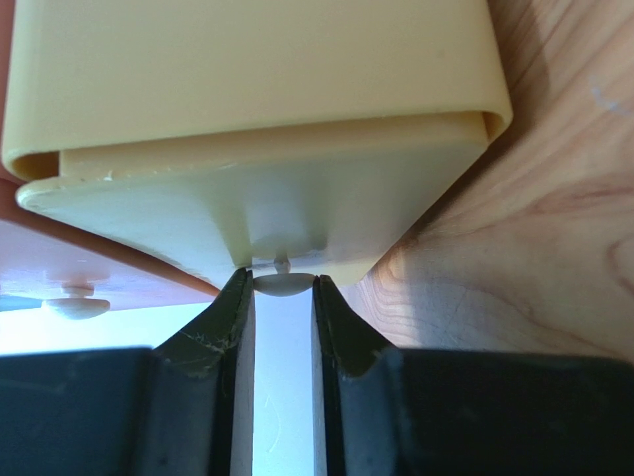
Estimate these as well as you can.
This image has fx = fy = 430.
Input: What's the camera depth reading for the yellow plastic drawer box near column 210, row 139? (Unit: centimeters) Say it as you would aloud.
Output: six centimetres
